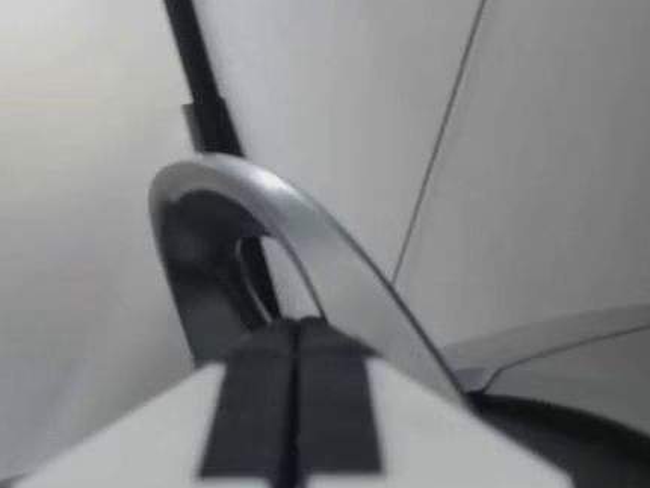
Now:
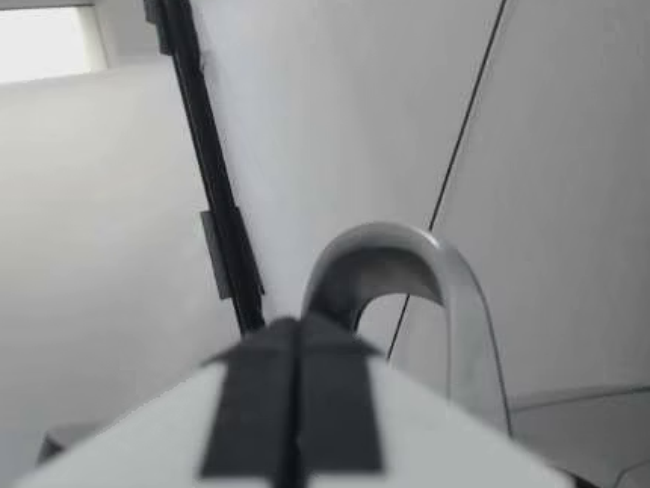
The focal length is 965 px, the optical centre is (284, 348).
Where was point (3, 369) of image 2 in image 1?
out of view
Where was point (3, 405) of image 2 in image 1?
out of view
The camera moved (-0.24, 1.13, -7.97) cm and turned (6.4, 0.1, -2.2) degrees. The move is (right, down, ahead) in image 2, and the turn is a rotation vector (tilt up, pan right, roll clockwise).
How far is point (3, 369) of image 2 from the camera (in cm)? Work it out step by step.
In image 1: out of view, so can't triangulate
Depth by eye ≈ 98.6 cm
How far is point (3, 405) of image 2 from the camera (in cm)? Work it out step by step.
In image 1: out of view, so can't triangulate
Depth by eye ≈ 98.5 cm
